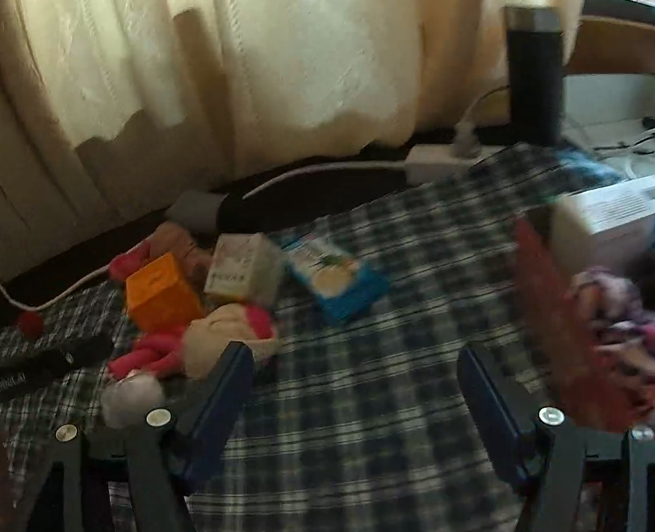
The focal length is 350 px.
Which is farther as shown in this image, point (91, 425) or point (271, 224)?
point (271, 224)

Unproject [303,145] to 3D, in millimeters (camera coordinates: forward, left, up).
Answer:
(424, 31, 153)

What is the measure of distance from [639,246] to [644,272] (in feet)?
0.06

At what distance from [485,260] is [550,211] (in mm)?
73

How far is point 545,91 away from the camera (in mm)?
283

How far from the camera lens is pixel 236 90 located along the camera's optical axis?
14.34 inches

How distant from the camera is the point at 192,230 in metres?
0.38

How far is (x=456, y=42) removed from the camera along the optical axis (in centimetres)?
31.9

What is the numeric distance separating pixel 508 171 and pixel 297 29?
10.18 inches

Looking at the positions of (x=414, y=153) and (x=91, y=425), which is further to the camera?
(x=414, y=153)

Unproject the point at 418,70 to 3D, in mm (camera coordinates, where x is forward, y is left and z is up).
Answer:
(361, -105, 235)

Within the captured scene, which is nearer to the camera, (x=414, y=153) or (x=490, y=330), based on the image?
(x=490, y=330)

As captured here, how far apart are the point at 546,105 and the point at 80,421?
0.56 m

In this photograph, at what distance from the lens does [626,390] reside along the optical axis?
0.10 meters

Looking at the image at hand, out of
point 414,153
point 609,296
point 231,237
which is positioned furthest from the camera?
point 414,153

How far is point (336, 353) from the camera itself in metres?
0.24

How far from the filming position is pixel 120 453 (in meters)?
0.07

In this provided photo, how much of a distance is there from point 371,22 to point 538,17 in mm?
175

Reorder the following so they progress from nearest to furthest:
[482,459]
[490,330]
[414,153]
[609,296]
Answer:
[609,296], [482,459], [490,330], [414,153]

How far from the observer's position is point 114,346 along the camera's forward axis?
0.30 m

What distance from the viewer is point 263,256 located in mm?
267

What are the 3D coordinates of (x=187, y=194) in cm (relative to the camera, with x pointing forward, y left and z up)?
(39.8, 17.3, 8.6)

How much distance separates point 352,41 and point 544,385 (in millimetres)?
346
